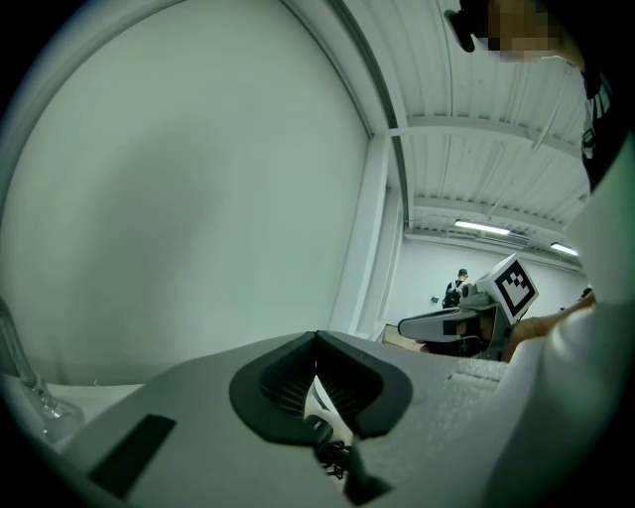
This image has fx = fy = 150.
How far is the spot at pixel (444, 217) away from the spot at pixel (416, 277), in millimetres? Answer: 1663
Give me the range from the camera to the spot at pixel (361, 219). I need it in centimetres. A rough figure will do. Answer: 118
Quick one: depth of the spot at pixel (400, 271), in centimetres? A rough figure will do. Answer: 377
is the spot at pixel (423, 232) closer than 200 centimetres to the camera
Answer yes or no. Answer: no
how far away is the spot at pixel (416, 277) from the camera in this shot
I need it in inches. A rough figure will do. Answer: 139
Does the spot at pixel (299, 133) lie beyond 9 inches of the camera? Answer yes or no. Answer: yes
